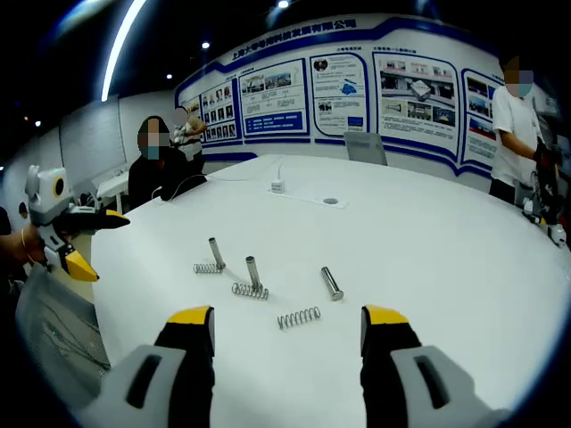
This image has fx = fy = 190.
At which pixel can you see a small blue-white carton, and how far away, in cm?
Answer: not visible
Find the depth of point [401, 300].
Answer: 21.2 centimeters
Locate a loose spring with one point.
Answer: [299, 317]
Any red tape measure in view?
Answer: no
